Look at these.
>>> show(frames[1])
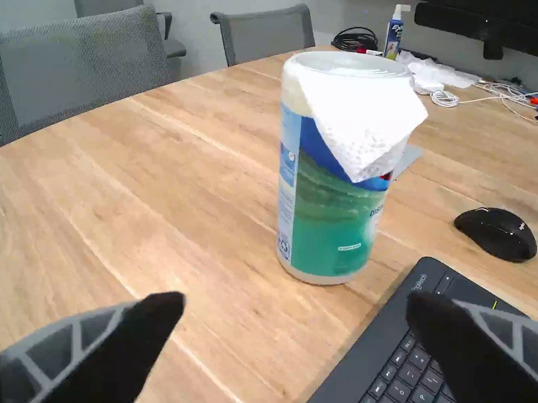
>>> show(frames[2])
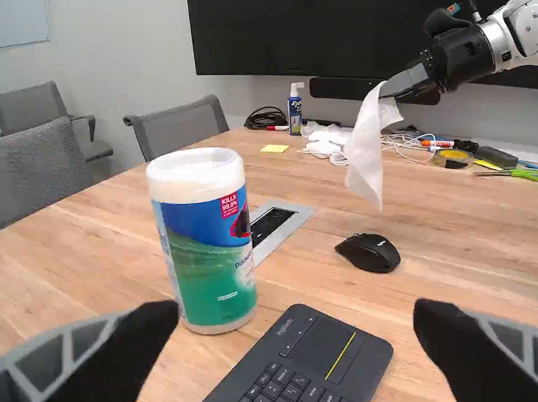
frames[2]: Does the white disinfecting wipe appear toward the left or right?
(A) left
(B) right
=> (B)
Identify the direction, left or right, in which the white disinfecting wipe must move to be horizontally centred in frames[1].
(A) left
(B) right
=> (A)
